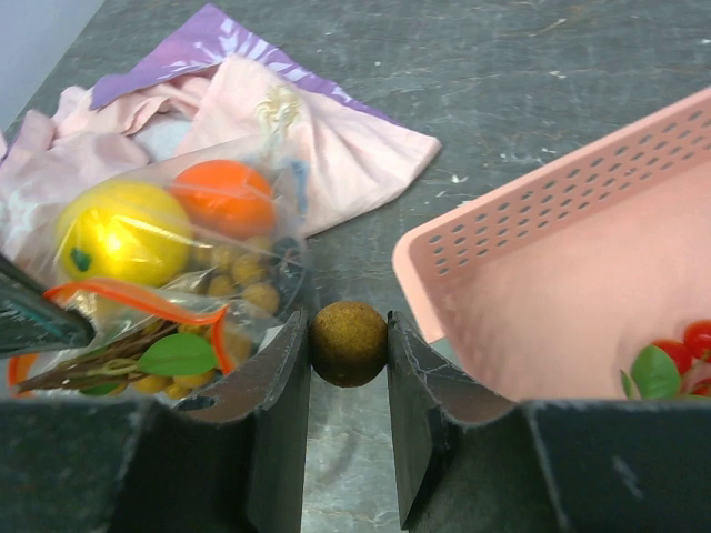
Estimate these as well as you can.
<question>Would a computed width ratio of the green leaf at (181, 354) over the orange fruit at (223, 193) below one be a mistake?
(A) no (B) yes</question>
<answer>A</answer>
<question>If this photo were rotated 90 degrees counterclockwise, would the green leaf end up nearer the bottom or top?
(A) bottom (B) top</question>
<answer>A</answer>
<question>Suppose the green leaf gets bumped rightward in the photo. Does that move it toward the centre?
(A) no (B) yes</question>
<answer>B</answer>
